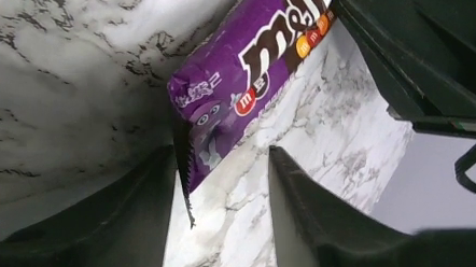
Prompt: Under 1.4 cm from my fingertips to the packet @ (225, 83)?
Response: No

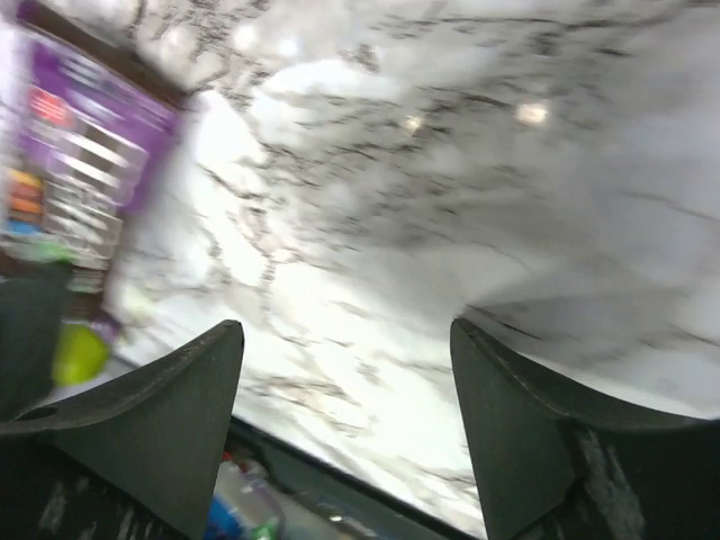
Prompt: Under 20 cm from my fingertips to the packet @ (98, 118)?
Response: Yes

